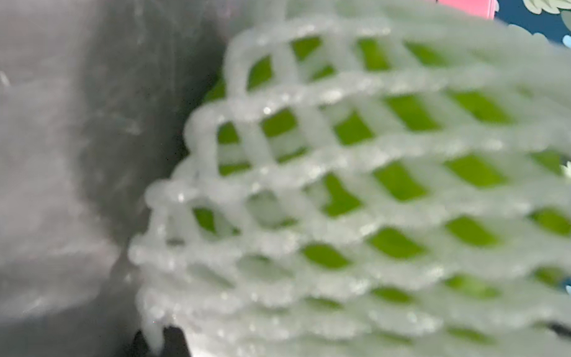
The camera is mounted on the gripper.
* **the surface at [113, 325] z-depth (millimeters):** 88
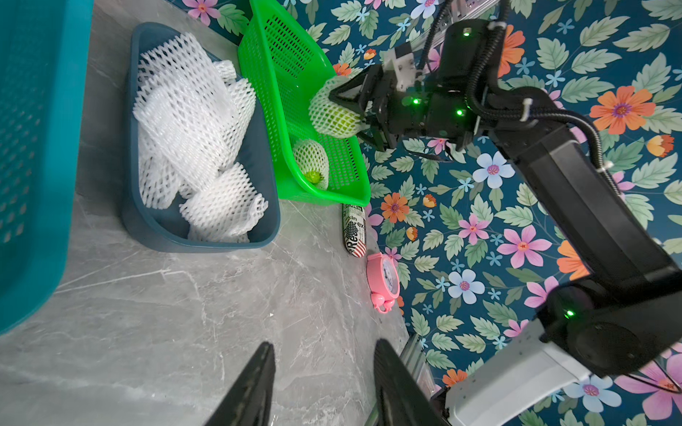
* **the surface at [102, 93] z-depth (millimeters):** 247
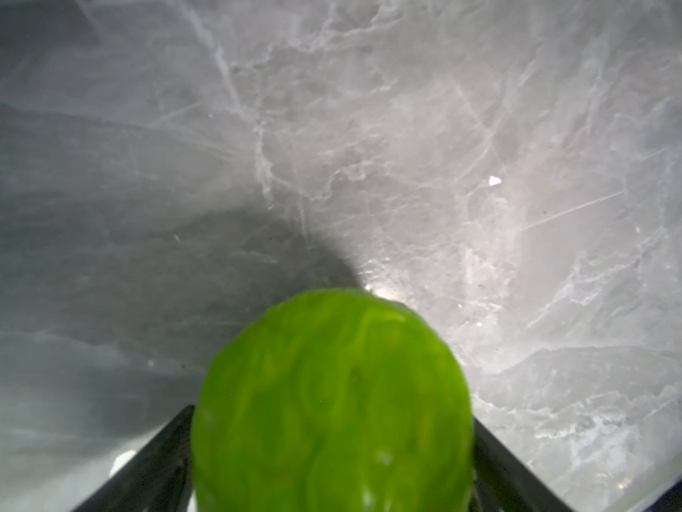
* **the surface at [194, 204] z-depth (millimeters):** 91
